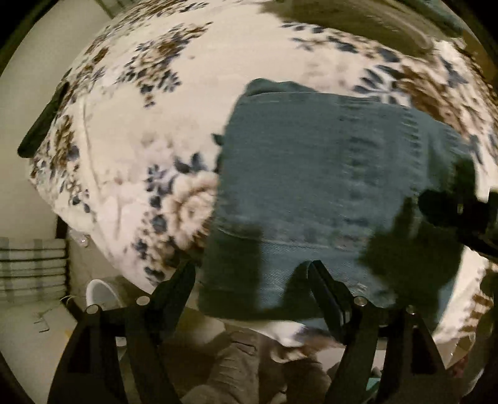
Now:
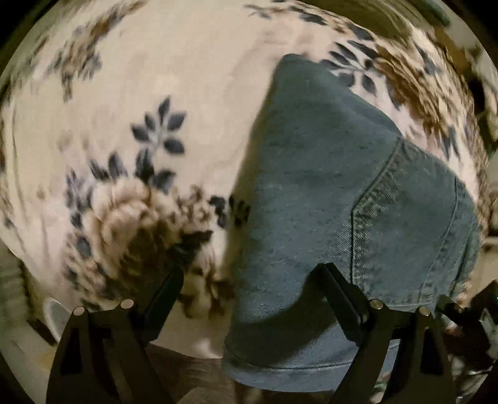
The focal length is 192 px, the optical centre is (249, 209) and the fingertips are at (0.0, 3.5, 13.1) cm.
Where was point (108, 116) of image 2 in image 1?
[191, 125]
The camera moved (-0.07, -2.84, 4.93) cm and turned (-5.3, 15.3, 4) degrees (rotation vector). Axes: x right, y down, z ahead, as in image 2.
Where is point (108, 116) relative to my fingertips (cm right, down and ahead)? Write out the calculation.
In image 1: (191, 125)
Lens distortion: too large to triangulate
Estimated depth ≈ 12.5 cm
Right of the camera ≈ -13.2 cm
Down from the camera ≈ -8.6 cm
From the fingertips = (right, down, depth) - fingertips = (-13.2, -8.6, 12.5) - (0.0, 3.5, 13.1) = (-13.2, -12.1, -0.6) cm
Between the fingers? no
